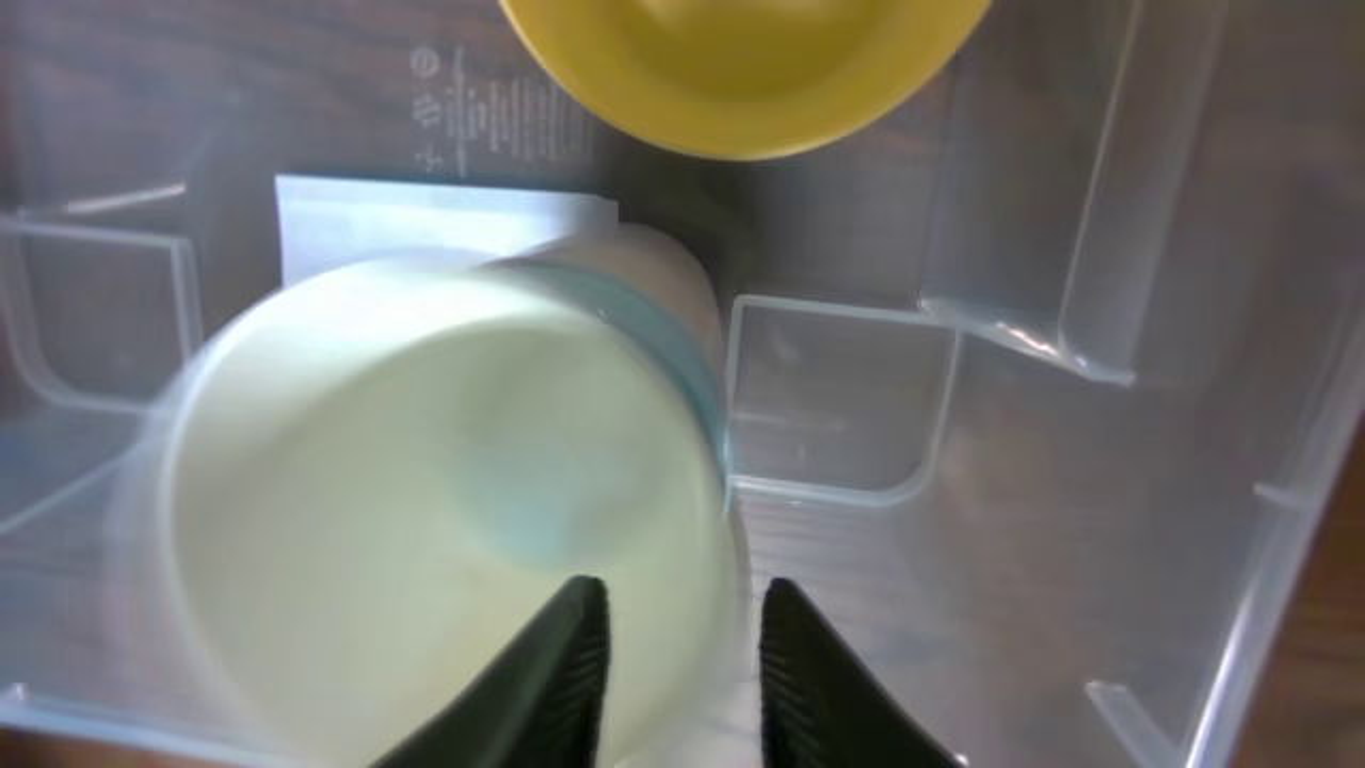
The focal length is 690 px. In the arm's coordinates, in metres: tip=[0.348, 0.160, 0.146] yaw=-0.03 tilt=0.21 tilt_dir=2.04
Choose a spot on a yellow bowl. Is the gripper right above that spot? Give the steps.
Yellow bowl: at (732, 77)
Going straight down, the gripper lands at: (722, 375)
Gap right in the image ≈ 0.002 m
Gap up in the image ≈ 0.094 m
Image right, in the arm's axes = (cos(yaw), sin(yaw)) = (cos(-0.03), sin(-0.03)) = (1.000, -0.030)
Image up, in the arm's axes = (-sin(yaw), cos(yaw)) = (0.030, 1.000)
Move = gap right × image right + gap up × image up = 0.002 × (1.000, -0.030) + 0.094 × (0.030, 1.000) = (0.005, 0.094) m
Goal = tip + move = (0.348, 0.160) + (0.005, 0.094) = (0.353, 0.254) m
Distance to move = √(0.005² + 0.094²) = 0.094 m
Lined up (within 0.02 m)? 0.094 ≥ 0.02, so no
